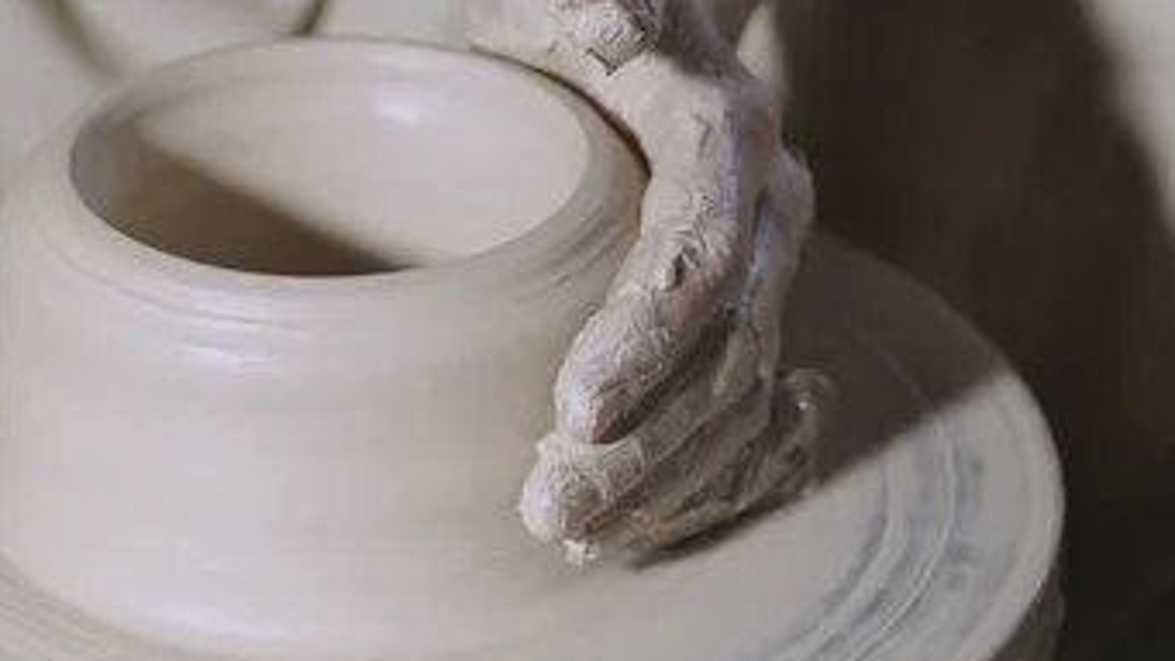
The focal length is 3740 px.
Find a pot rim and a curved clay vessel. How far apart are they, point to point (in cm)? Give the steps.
Pot rim: pixel (329, 294), depth ~ 85.9 cm
Curved clay vessel: pixel (298, 345), depth ~ 85.7 cm
Gap across the image ~ 1.4 cm
Depth gap = 85.9 - 85.7 = 0.2 cm
Distance = sqrt(gap across the image**2 + depth gap**2) = sqrt(1.4**2 + 0.2**2) = 1.4 cm
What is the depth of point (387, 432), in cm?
87.0
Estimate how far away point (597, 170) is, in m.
0.901
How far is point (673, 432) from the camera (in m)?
0.874
